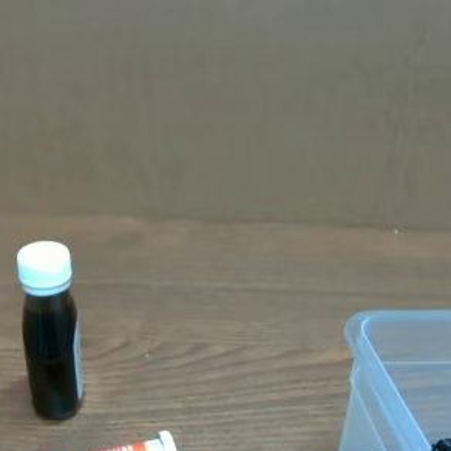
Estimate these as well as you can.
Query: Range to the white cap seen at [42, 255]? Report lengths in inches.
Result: 11.2 in
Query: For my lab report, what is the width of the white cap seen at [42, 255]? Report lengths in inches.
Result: 1.1 in
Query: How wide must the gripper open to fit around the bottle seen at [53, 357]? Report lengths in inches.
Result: 1.2 in
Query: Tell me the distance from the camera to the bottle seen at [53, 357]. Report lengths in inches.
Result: 11.8 in
